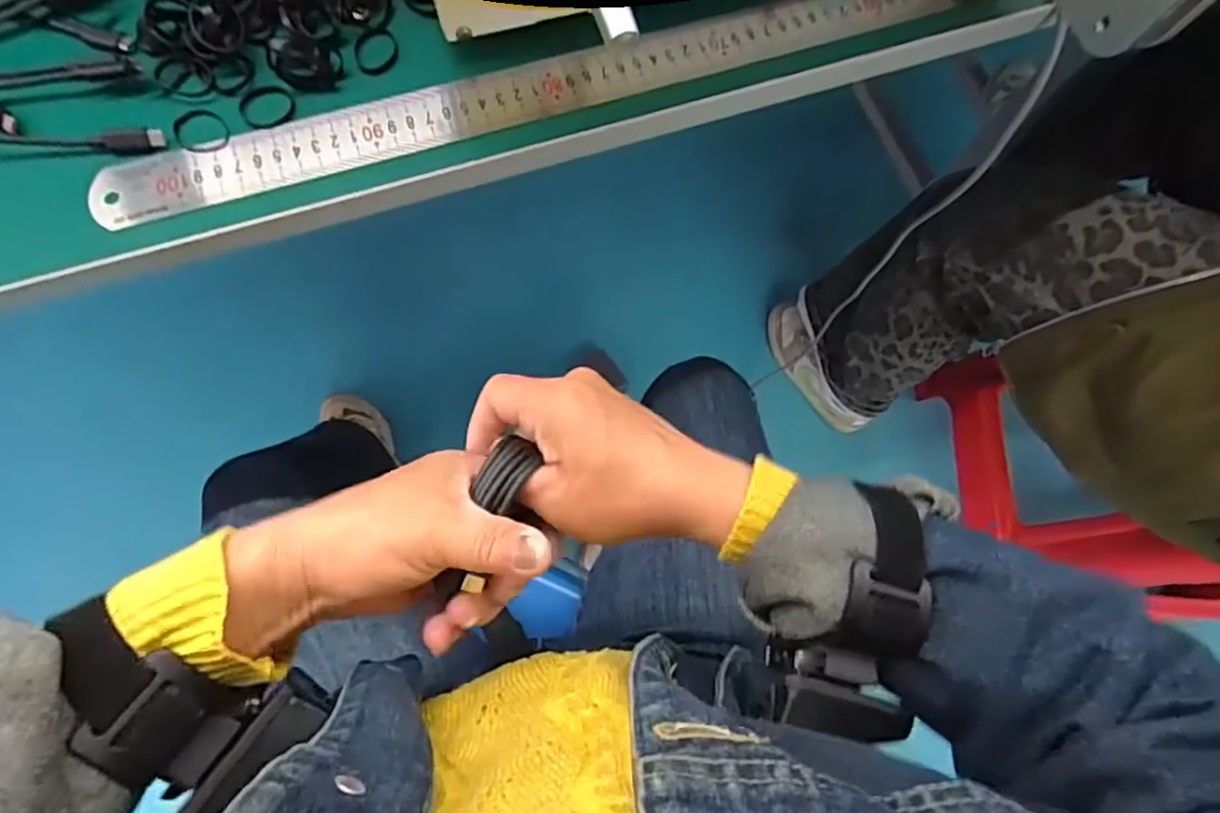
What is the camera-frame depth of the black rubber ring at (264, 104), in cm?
33.2
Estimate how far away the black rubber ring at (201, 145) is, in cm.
32.5
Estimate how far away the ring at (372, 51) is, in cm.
34.5
